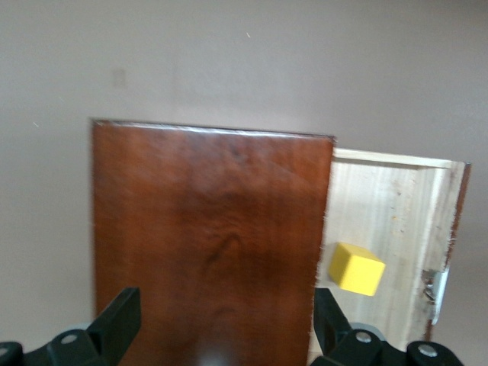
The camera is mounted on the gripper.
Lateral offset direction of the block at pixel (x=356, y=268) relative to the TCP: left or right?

Right.

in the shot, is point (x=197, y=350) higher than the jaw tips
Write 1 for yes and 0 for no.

0.

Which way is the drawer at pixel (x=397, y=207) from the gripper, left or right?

Right.

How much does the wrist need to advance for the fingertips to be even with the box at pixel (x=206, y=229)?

Approx. 16.1 centimetres.

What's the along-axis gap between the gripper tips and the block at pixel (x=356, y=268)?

Approx. 21.0 centimetres.

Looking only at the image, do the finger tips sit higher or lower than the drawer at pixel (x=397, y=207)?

Lower.

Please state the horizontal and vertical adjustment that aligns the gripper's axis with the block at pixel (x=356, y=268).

Right: 15.1 centimetres, down: 6.2 centimetres.

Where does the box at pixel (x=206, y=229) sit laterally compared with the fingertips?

Left: 3.4 centimetres.

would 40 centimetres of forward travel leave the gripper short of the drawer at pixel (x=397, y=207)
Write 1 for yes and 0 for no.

0

